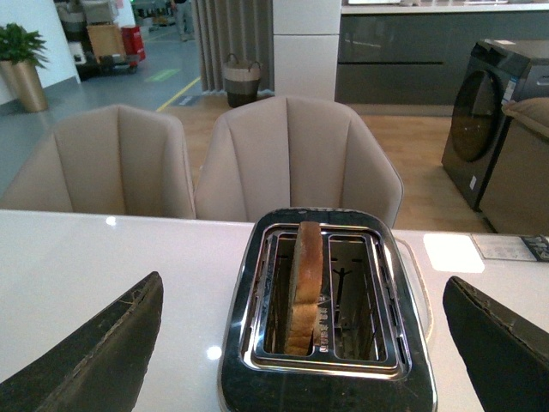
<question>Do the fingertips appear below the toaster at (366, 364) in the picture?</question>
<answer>No.</answer>
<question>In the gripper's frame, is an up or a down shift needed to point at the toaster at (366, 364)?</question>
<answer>Down.</answer>
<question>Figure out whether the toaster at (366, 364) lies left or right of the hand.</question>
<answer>Right.</answer>
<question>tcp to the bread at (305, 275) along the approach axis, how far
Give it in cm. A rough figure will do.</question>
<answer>13 cm.</answer>
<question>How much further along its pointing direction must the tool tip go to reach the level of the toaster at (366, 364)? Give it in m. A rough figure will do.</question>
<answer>0.08 m.</answer>
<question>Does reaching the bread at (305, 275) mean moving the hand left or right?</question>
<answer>Right.</answer>
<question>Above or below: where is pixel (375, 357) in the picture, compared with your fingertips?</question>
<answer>Below.</answer>
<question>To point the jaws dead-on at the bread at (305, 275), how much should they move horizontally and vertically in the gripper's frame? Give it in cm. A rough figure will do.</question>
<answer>Right: 2 cm and down: 11 cm.</answer>
